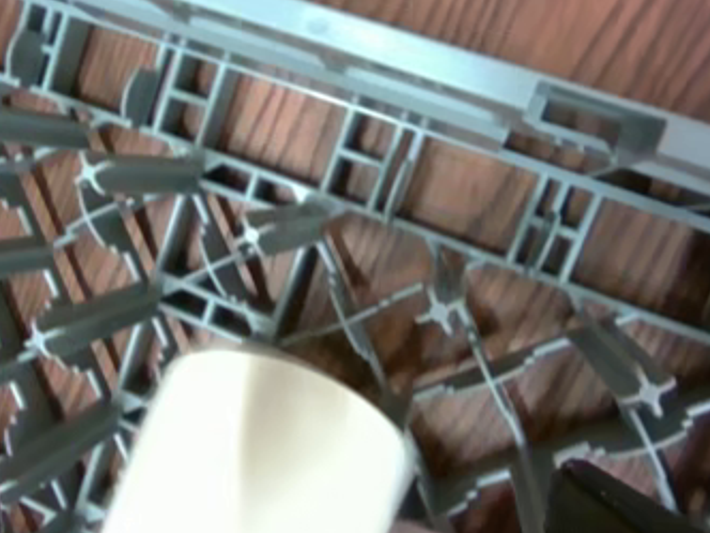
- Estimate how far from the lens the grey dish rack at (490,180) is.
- 256 mm
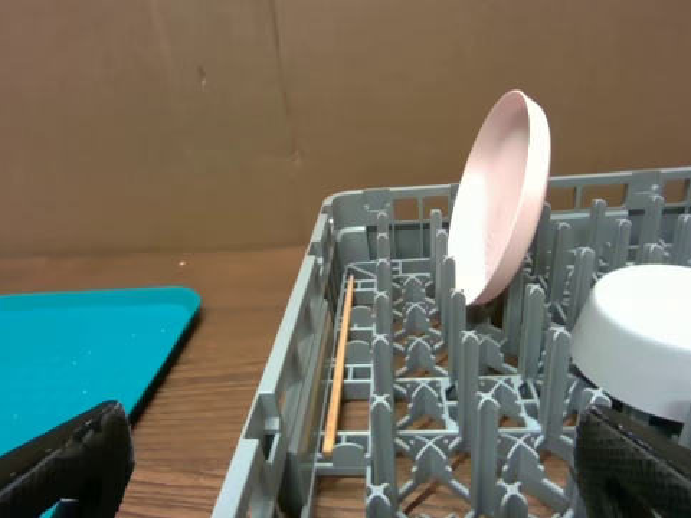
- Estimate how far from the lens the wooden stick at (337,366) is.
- 371 mm
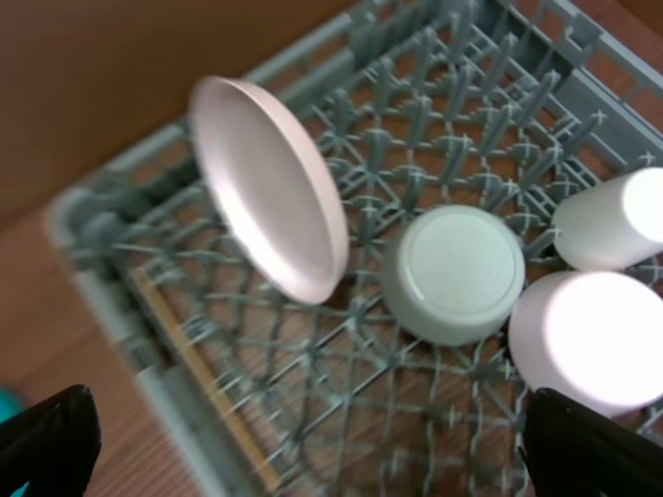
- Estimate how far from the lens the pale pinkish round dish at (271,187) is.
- 350 mm
